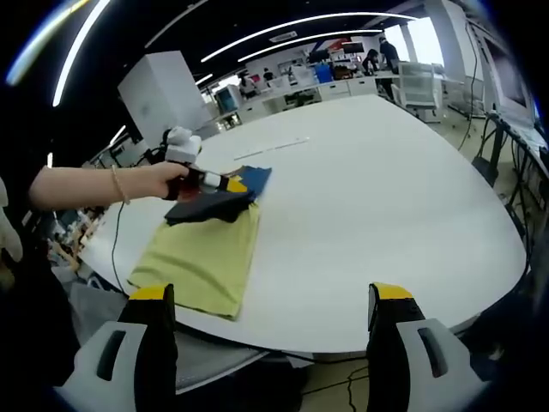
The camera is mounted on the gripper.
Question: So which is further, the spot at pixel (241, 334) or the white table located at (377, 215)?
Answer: The white table located at (377, 215)

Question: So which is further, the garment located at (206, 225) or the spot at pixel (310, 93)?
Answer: The spot at pixel (310, 93)

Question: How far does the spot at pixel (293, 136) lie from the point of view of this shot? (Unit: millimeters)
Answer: 643 millimeters

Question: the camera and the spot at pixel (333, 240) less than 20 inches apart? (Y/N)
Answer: Y

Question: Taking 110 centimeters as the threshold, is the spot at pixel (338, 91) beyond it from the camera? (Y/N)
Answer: Y

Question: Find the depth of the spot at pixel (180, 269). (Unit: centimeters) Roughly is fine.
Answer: 32 centimeters

